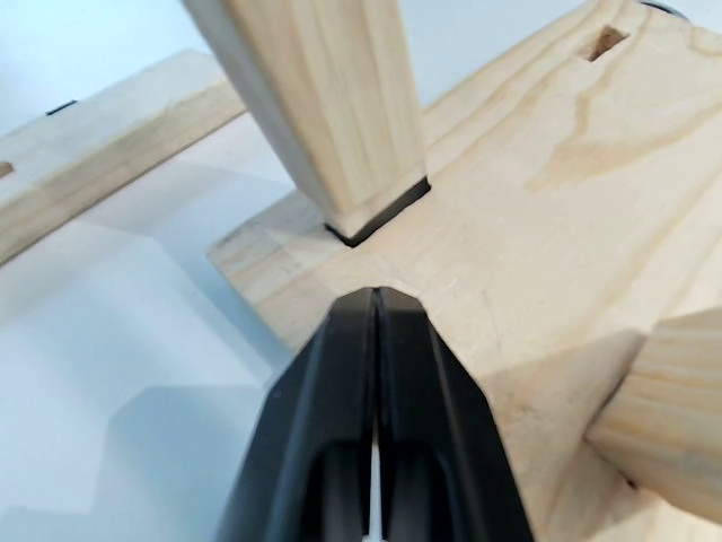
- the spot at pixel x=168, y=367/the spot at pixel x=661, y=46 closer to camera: The spot at pixel x=168, y=367.
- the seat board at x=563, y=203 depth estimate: 4.6 inches.
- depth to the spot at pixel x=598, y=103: 5.4 inches.
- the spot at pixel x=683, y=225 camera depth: 4.3 inches.
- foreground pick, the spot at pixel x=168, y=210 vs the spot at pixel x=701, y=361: The spot at pixel x=701, y=361.
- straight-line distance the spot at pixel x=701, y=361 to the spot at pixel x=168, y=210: 7.7 inches.
